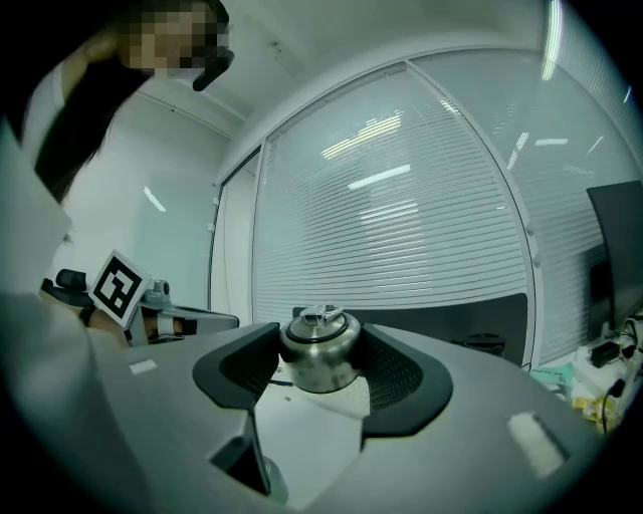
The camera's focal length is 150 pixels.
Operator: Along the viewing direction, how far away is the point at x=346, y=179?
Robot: 608 mm
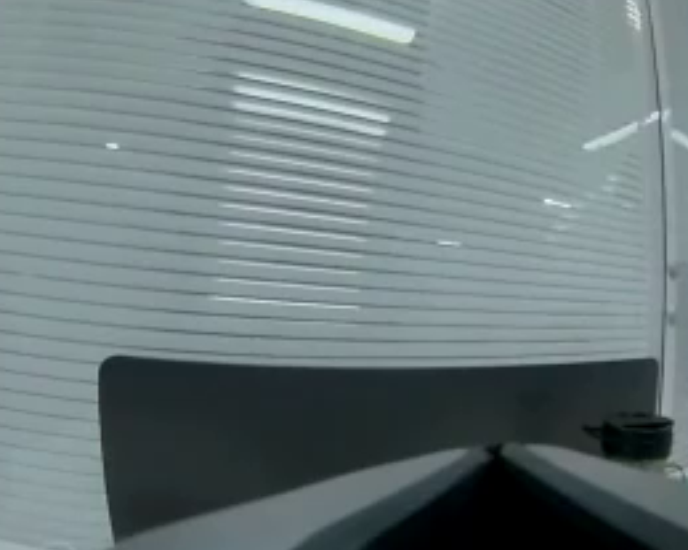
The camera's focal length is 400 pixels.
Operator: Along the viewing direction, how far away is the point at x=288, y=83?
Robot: 494 mm
